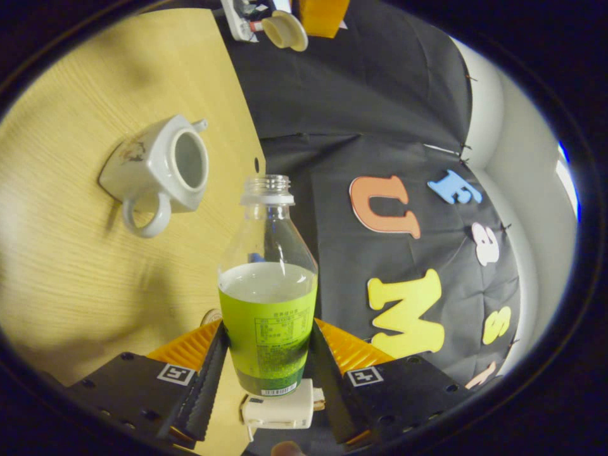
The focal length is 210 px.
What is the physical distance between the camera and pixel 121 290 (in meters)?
0.11

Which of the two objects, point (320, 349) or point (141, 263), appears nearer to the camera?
point (320, 349)

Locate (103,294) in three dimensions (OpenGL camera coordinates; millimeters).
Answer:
(-145, -56, -86)

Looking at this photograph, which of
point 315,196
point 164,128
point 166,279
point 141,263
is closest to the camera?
point 164,128

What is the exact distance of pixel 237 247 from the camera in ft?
0.34

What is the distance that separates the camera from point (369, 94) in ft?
2.52

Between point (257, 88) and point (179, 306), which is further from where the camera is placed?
point (257, 88)

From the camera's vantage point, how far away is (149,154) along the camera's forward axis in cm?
8.1

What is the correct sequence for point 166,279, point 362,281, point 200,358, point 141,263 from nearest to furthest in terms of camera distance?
point 200,358
point 141,263
point 166,279
point 362,281

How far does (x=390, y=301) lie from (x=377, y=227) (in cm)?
30.8

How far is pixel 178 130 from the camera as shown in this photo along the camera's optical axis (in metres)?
0.10

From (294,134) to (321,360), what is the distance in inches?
43.01

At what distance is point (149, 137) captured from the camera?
8.7cm

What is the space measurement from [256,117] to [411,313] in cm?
114.6

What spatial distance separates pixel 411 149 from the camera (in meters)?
1.08

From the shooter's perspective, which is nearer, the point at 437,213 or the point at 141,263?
the point at 141,263

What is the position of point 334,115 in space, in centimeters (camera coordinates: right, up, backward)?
(18.2, 65.1, -89.2)

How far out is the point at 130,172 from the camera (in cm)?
8.4

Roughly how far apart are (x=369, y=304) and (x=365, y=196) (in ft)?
1.59

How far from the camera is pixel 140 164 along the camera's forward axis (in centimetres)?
8.1

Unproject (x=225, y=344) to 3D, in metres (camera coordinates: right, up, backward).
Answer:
(-0.047, -0.086, -0.104)

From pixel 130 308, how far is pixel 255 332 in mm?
124

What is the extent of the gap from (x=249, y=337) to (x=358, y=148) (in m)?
1.11
